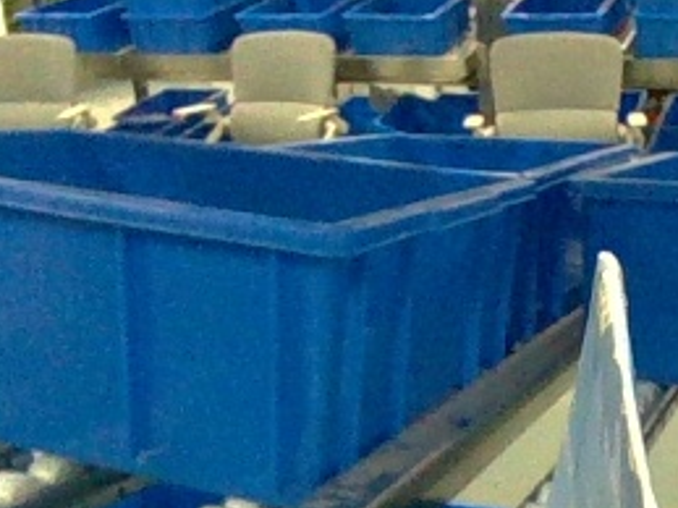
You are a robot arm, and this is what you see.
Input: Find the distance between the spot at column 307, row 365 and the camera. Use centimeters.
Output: 59 cm
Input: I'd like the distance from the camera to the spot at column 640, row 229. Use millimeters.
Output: 850 mm
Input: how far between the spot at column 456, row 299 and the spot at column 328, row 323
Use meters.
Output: 0.16 m
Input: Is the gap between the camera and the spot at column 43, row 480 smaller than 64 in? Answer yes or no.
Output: yes
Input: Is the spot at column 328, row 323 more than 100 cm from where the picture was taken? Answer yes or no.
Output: no
